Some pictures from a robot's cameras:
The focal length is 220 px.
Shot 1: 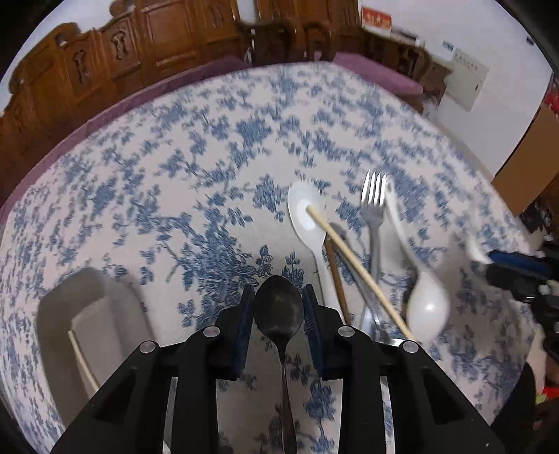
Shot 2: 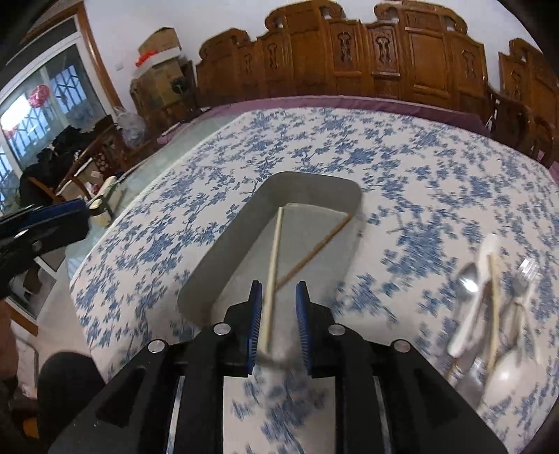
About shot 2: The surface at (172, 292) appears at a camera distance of 254mm.
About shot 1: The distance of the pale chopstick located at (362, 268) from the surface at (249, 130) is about 229mm.
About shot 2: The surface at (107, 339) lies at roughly 220mm from the camera.
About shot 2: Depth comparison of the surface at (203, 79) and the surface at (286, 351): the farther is the surface at (203, 79).
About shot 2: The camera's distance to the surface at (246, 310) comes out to 94mm.
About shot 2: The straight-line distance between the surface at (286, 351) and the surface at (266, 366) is 24mm.
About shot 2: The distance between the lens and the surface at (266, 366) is 172mm.
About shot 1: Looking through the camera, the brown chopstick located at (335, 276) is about 173mm away.
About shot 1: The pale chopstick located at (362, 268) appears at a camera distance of 167mm.
